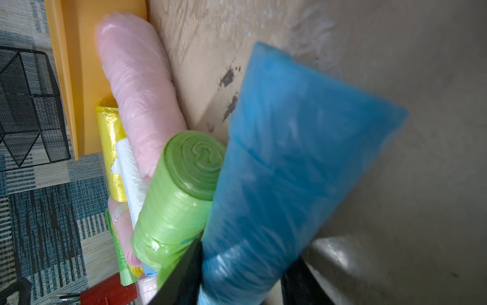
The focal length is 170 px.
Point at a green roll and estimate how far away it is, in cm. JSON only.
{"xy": [173, 216], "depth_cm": 10.2}
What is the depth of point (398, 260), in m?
0.067
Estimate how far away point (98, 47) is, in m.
0.154
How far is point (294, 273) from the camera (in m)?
0.070
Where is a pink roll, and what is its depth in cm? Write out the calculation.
Pixel: (132, 55)
Endpoints: (116, 101), (171, 81)
Apparent size = √((171 − 116)² + (101 − 81)²) = 59 px
True size ≈ 4.9 cm
Distance from the camera = focal length × true size / apparent size = 170 × 4.9 / 59 = 14.1 cm
